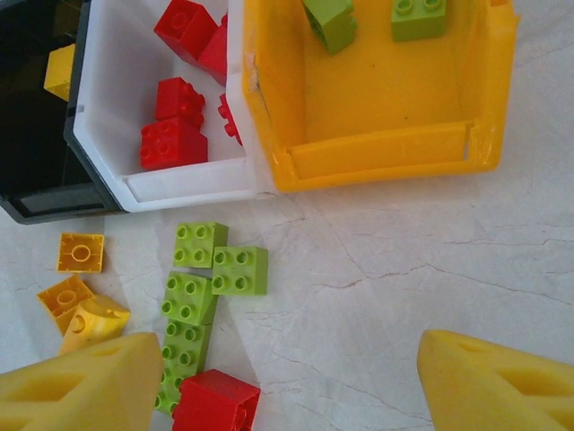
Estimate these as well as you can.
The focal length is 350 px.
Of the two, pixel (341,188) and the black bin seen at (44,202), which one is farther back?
The black bin seen at (44,202), it's more distant.

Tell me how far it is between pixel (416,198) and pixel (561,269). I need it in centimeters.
That's roughly 8.2 centimeters.

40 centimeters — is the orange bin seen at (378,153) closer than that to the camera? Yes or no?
Yes.

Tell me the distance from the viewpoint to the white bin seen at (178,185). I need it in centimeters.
The depth is 23.4 centimeters.

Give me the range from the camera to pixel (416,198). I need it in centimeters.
Close to 21.5 centimeters.

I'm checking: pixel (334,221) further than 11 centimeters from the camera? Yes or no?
Yes.

